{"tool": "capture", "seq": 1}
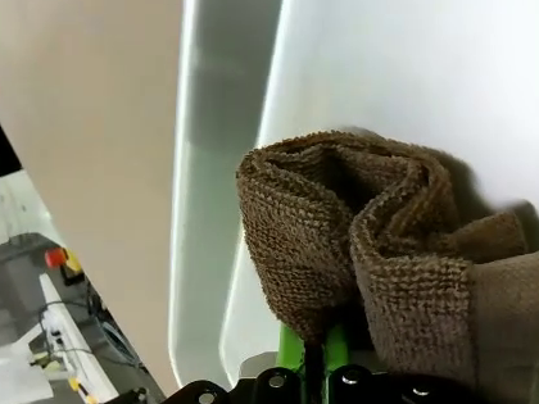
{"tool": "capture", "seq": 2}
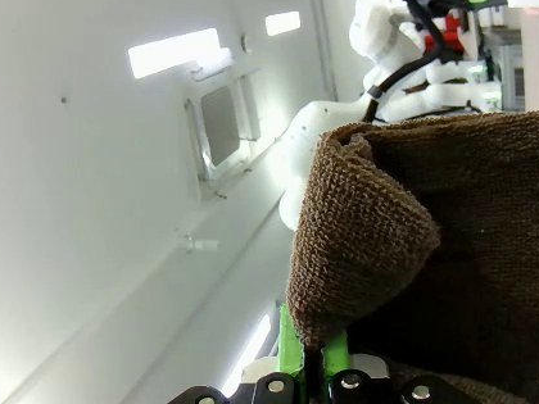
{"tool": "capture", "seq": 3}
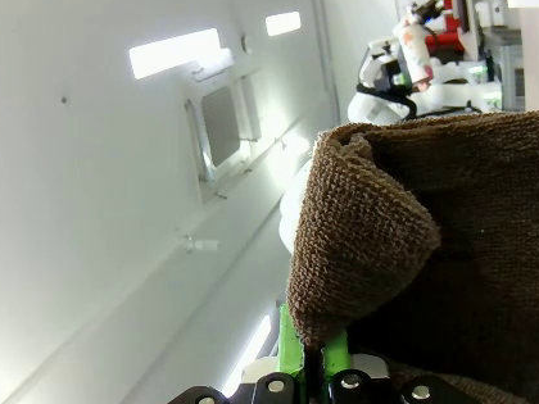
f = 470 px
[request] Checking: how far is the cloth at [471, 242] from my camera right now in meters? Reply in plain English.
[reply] Maybe 0.127 meters.
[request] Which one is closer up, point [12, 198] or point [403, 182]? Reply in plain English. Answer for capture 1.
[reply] The nearer one is point [403, 182].
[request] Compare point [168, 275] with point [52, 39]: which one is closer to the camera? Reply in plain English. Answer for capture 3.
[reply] point [52, 39]
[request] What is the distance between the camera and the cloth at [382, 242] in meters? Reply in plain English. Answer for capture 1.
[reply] 0.097 meters.
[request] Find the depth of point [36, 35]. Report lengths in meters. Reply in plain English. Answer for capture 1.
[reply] 0.338 meters from the camera.
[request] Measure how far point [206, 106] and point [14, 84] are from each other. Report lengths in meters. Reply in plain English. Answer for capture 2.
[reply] Somewhere around 1.601 meters.
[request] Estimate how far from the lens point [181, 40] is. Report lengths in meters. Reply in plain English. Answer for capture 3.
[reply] Around 2.874 meters.
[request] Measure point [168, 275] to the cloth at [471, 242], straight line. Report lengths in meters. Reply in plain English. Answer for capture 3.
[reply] It's about 2.703 meters.
